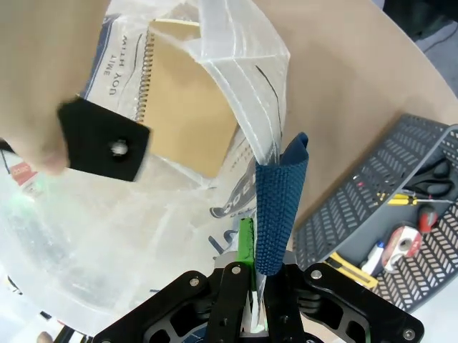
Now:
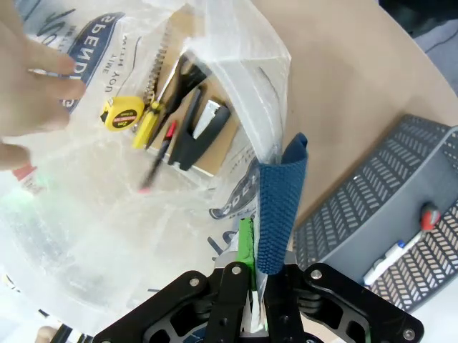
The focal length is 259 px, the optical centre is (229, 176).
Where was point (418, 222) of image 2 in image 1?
[416, 224]
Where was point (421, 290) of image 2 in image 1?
[421, 289]
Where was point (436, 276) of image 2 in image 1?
[437, 275]
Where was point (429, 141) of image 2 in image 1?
[427, 140]
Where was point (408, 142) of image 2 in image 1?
[407, 142]
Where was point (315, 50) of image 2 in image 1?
[313, 51]
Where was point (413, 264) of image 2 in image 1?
[413, 264]
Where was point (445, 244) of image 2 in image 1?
[445, 243]
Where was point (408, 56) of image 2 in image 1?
[406, 56]
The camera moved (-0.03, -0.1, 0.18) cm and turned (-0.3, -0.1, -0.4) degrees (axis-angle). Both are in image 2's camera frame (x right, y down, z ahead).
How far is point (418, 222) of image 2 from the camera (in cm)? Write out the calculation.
Match in image 1: (416, 224)
Lens distortion: too large to triangulate
Depth by eye ≈ 37.9 cm
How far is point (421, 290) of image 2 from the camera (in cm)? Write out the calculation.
Match in image 1: (421, 289)
Lens distortion: too large to triangulate
Depth by eye ≈ 31.1 cm
